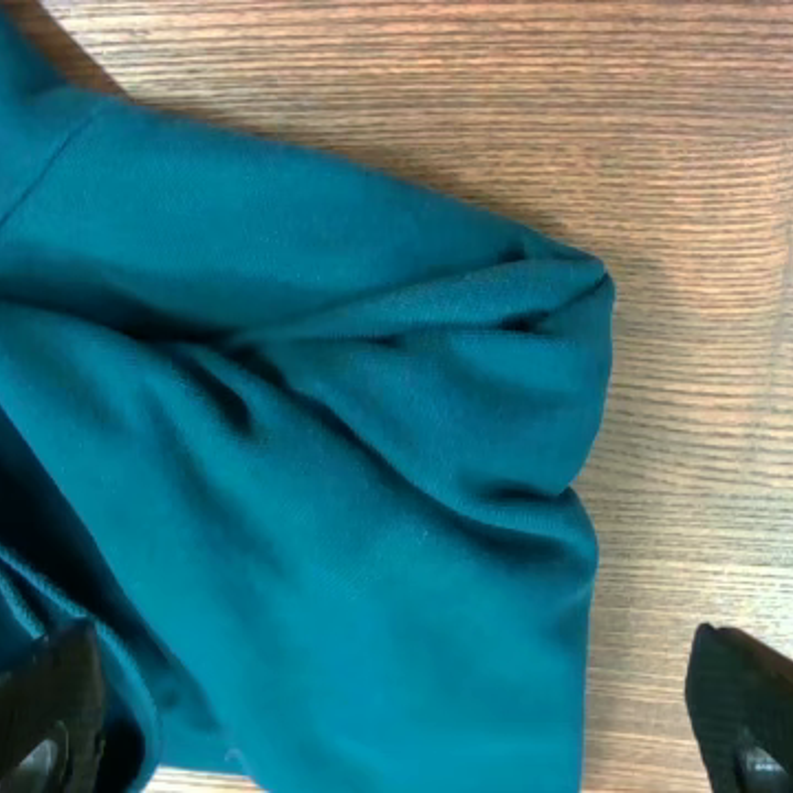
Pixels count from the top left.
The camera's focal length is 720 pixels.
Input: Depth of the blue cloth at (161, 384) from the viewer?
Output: 18.5 centimetres
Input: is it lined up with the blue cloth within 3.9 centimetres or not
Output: no
